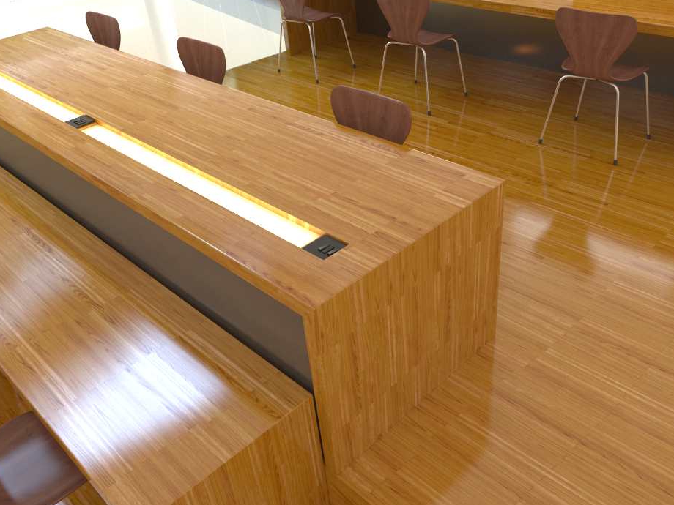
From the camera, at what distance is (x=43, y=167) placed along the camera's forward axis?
2578 millimetres

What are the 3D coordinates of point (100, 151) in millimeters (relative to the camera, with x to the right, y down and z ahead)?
(-834, -358, 2303)

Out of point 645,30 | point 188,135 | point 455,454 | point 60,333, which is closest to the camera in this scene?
point 455,454

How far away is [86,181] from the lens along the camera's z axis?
2.27 meters

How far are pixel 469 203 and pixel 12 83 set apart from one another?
2.40 m

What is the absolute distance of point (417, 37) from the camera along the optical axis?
366cm

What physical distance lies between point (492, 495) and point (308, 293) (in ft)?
2.48

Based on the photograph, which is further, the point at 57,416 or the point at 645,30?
the point at 645,30

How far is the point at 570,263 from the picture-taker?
8.25 feet

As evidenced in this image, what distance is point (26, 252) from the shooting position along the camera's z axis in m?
2.38

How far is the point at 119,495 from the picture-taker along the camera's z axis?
1.48 meters

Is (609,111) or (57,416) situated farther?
(609,111)

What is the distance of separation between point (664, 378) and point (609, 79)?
1582 mm

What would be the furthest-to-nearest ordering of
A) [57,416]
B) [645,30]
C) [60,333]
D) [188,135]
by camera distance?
[645,30], [188,135], [60,333], [57,416]

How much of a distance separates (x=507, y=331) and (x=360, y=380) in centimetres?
74

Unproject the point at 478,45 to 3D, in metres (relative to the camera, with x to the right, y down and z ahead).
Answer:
(0.99, -1.46, 4.55)

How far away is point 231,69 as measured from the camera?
4822mm

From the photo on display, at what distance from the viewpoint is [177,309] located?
6.64 feet

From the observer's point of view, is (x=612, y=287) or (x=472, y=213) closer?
(x=472, y=213)

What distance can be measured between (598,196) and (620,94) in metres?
1.25

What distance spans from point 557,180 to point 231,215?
181cm

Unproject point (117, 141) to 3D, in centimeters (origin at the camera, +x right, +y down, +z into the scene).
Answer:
(-81, -41, 241)

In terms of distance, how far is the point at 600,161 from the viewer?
10.4ft
